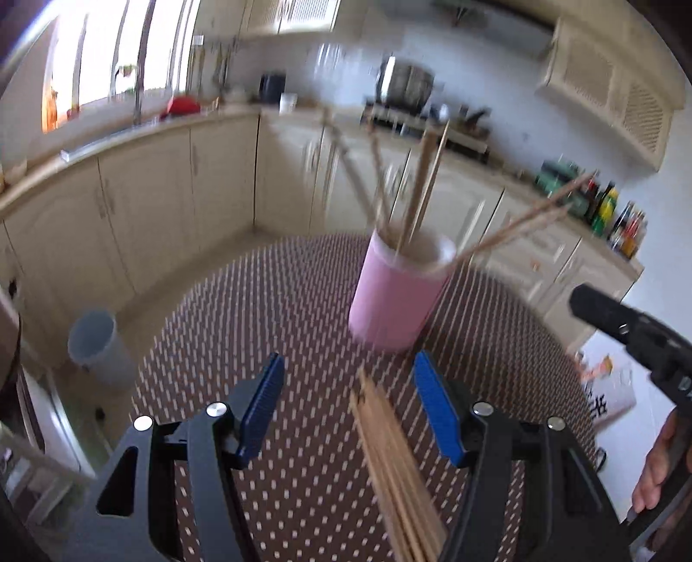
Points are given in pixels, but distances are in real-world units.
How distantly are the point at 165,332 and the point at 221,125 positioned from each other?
1.134 meters

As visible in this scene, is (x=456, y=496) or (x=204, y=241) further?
(x=204, y=241)

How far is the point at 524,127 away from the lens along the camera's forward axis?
101.9 centimetres

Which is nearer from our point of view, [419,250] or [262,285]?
[419,250]

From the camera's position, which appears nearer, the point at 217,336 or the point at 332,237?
the point at 217,336

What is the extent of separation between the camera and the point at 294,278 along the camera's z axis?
334mm

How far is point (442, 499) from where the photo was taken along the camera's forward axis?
6.46 inches

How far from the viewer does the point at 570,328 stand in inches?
38.98

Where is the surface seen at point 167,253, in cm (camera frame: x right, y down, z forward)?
(-84.4, -17.1, 103.3)

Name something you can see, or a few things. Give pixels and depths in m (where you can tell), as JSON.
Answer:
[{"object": "grey bin", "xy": [97, 341]}, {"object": "pink cup", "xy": [396, 294], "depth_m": 0.224}, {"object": "dotted brown tablecloth", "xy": [281, 302], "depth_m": 0.299}]

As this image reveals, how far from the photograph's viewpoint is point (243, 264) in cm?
33.4

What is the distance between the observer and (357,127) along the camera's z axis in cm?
97.2

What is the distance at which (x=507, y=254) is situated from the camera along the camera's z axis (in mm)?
981

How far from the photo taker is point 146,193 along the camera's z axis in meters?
0.779

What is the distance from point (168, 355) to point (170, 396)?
46 millimetres

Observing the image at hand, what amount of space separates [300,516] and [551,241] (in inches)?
46.70

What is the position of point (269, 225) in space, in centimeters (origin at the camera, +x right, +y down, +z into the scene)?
(-46.7, -39.0, 151.2)

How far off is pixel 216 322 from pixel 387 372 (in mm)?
186
